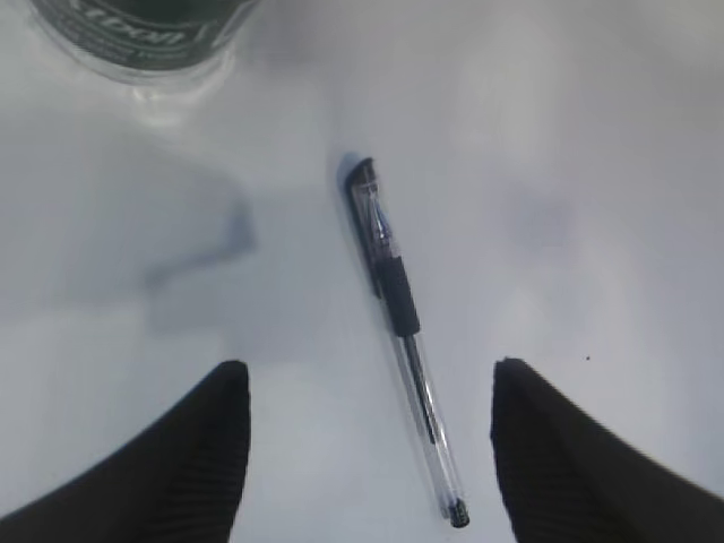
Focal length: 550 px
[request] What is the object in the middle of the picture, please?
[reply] A clear pen with a black grip
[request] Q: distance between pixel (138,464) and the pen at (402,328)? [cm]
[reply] The distance from pixel (138,464) to the pen at (402,328) is 14 cm.
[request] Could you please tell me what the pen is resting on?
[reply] A pale, smooth surface
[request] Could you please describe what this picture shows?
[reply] A clear pen with a black grip lies on a pale, shiny surface between two dark gripper fingers, with part of a dark green, clear-rimmed object at the top left.
